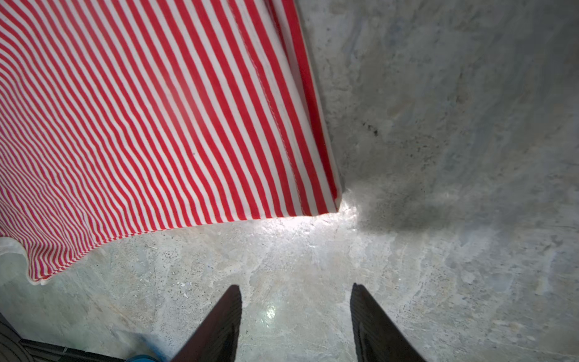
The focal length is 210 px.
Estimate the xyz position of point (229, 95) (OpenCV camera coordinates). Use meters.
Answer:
(-0.032, -0.043, 0.111)

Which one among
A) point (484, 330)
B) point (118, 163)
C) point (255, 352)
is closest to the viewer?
point (484, 330)

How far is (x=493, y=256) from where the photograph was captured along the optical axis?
99 mm

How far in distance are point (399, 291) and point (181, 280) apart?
0.180 m

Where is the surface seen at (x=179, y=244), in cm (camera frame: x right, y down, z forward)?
(-9.1, 4.9, 17.6)

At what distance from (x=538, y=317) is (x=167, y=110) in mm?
226

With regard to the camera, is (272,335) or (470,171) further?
(272,335)

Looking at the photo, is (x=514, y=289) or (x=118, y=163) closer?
(x=514, y=289)

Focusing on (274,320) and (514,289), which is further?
(274,320)

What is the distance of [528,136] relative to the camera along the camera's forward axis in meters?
0.079

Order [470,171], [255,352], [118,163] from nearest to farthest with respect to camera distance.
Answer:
[470,171] < [118,163] < [255,352]

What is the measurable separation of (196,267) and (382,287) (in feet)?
0.477

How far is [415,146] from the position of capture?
0.304 ft

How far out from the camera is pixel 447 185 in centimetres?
9.4

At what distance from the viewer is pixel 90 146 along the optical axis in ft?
0.537

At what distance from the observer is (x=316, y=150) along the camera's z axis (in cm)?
10.8

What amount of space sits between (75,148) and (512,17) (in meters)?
0.270

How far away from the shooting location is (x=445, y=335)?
12.5cm

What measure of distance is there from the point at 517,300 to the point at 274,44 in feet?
0.549

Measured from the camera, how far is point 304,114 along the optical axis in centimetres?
10.3

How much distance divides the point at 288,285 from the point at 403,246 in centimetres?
8.3

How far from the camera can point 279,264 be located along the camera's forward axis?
147 mm

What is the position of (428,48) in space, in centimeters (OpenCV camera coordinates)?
(5.4, -4.8, 7.9)
